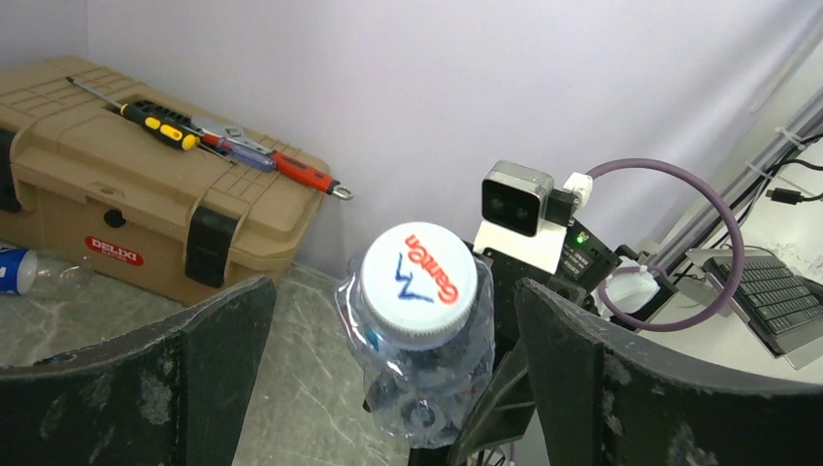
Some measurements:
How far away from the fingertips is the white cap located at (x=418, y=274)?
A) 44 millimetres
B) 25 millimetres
B) 25 millimetres

